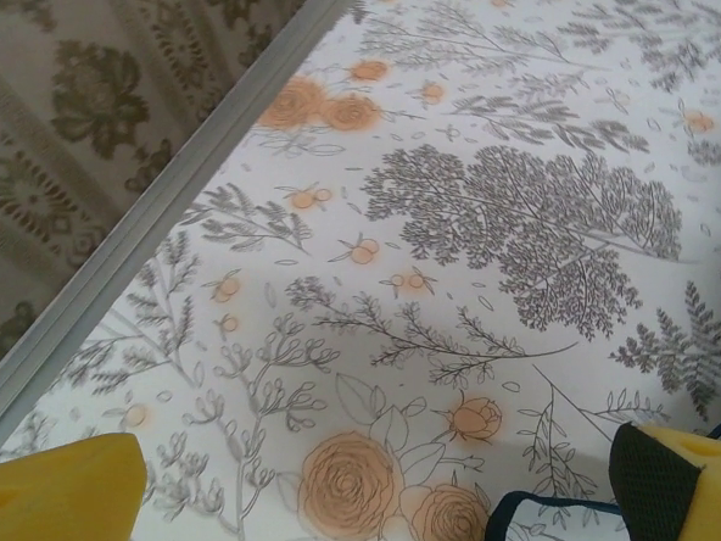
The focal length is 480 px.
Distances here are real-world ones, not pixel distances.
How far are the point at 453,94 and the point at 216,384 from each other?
0.689ft

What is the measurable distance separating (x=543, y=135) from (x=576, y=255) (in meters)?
0.08

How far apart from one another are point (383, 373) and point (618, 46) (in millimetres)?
251

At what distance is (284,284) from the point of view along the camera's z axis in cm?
23.0

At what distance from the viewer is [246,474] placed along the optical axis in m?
0.19

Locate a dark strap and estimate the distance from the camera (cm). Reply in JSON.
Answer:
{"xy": [497, 531], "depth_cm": 16.7}

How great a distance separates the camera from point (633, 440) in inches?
3.33

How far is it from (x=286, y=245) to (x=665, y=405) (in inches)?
7.14

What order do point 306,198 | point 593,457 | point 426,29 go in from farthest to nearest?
point 426,29 > point 306,198 > point 593,457

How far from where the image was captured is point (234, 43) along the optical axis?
14.55 inches

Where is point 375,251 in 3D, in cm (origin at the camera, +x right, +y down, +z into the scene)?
(0.8, -0.9, 23.4)

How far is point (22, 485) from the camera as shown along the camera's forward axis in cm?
7.0

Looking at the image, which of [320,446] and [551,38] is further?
[551,38]

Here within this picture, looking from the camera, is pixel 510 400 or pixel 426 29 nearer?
pixel 510 400

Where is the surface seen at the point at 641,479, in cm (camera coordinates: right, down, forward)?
(5.0, 3.8, 8.3)

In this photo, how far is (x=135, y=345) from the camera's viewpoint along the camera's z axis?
0.731 ft

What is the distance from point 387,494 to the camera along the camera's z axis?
0.585 ft

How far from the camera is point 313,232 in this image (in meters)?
0.24

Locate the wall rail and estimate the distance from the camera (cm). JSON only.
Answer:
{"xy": [160, 217], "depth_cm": 26.4}
